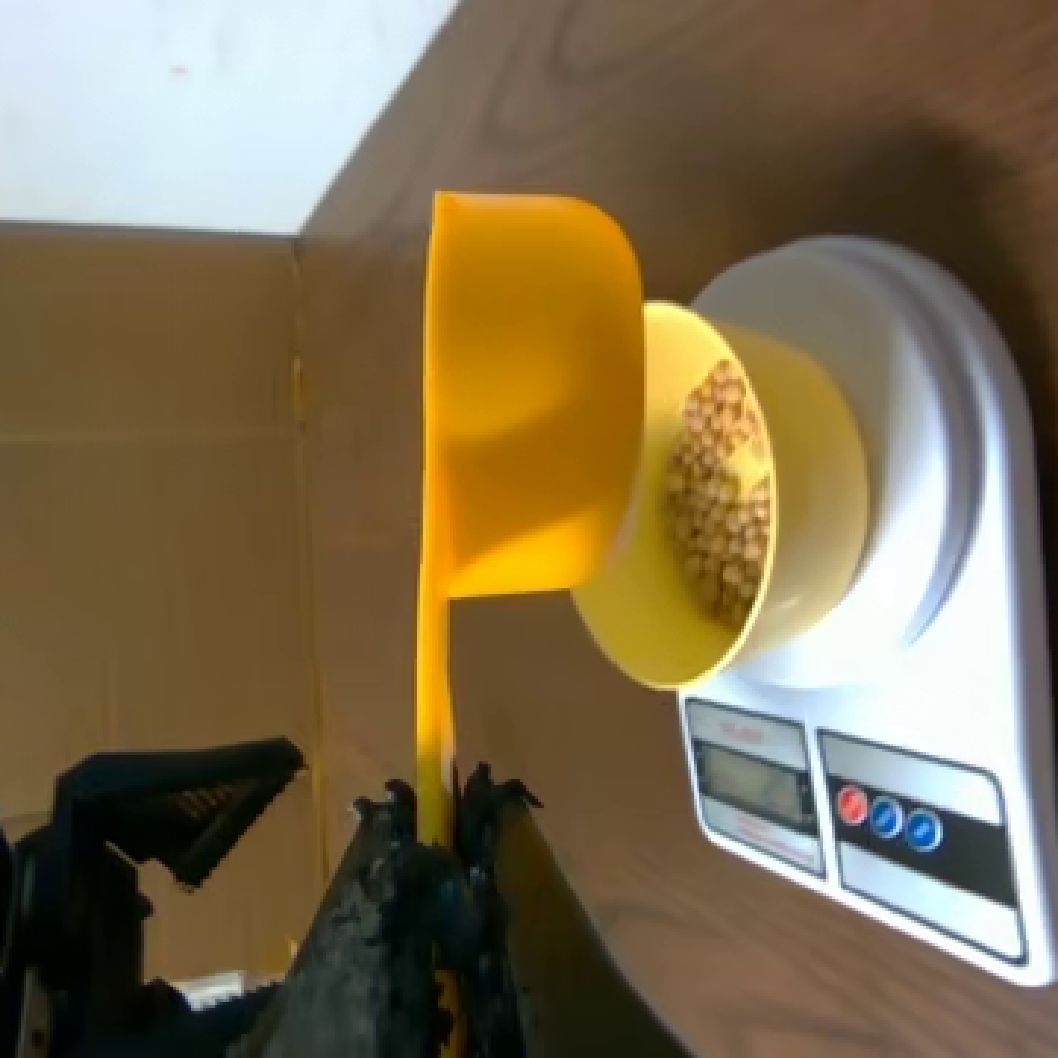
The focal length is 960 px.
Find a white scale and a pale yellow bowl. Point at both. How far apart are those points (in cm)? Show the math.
White scale: at (868, 739), depth ≈ 29.8 cm
Pale yellow bowl: at (665, 642), depth ≈ 32.2 cm
Gap in the image plane ≈ 6.4 cm
Depth gap = 32.2 − 29.8 = 2.4 cm
Distance = √(gap in the image plane² + depth gap²) = √(6.4² + 2.4²) = 6.8 cm
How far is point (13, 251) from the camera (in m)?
0.974
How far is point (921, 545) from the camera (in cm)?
25.8
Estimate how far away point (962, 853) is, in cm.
26.9
